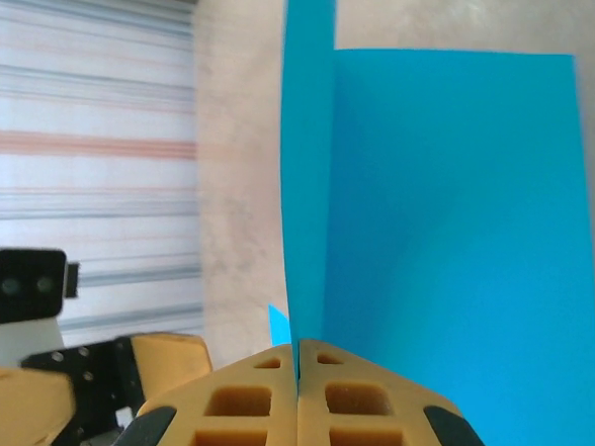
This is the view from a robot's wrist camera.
Input: Which is nearer to us in this shot, the spot at pixel (32, 388) or the spot at pixel (88, 28)?
Output: The spot at pixel (32, 388)
Input: Which is nearer to us in this shot, the spot at pixel (165, 245) or the spot at pixel (532, 423)?
Output: The spot at pixel (532, 423)
Input: Which is nearer to us in this shot, the spot at pixel (255, 364) or the spot at pixel (387, 314)?
Output: The spot at pixel (255, 364)
Input: Could you estimate how far the spot at pixel (544, 247) is from the camera in cm?
Output: Roughly 14.0 cm
Input: what's the real distance the spot at pixel (32, 388) to the spot at pixel (544, 247)
(in cm)
Output: Roughly 19.4 cm
